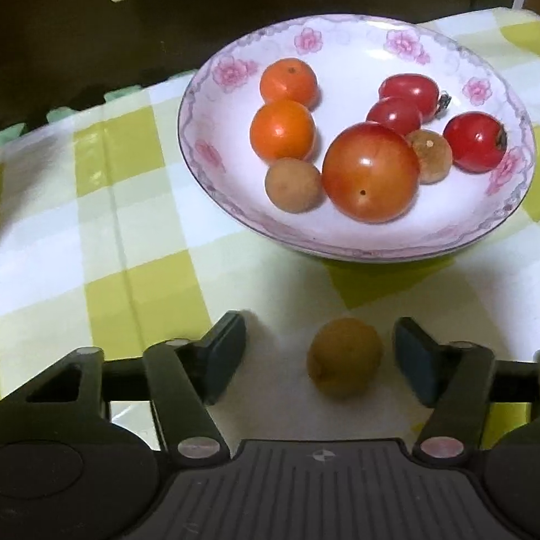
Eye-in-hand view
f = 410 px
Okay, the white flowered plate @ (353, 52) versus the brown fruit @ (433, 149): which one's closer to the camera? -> brown fruit
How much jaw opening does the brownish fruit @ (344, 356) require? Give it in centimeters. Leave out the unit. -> 2.7
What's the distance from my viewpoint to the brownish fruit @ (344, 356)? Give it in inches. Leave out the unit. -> 5.7
